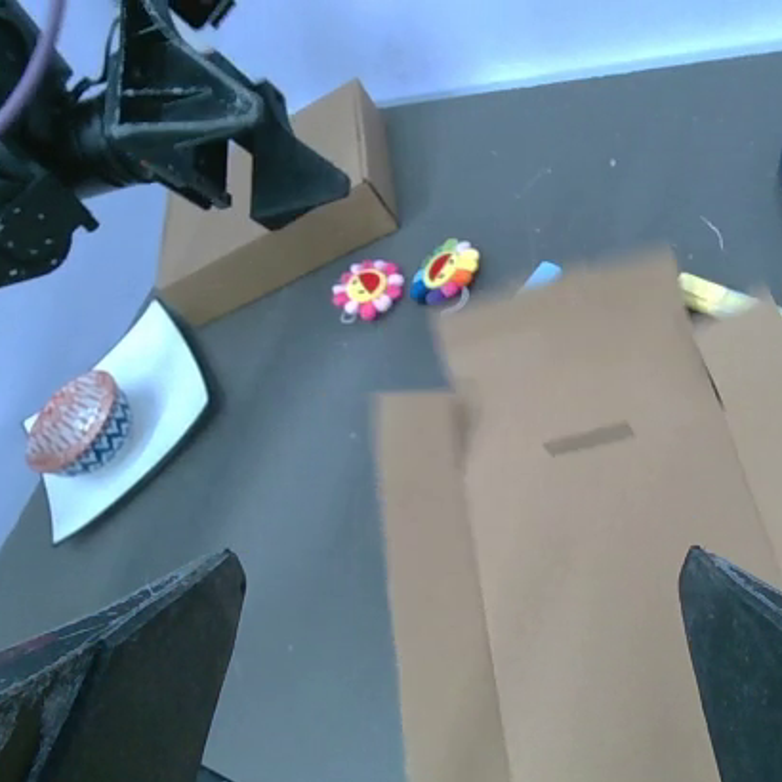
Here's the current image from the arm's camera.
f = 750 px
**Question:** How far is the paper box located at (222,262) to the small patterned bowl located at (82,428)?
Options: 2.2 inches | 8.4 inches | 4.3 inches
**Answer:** 8.4 inches

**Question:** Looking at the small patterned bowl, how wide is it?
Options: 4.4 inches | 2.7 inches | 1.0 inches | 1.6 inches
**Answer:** 4.4 inches

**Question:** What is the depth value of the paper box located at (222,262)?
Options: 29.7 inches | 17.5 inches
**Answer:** 29.7 inches

